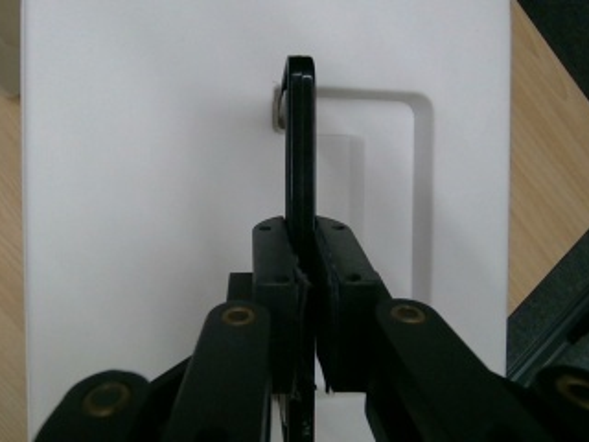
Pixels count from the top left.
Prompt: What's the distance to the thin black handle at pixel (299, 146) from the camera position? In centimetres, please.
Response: 9.0 cm

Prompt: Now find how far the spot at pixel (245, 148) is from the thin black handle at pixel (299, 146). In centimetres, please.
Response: 3.9 cm

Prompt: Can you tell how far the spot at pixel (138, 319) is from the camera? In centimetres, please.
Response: 12.1 cm

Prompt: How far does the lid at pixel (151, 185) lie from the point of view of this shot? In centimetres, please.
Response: 11.6 cm

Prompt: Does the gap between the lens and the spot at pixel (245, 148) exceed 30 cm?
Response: no

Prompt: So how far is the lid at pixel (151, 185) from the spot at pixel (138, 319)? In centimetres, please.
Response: 4.2 cm

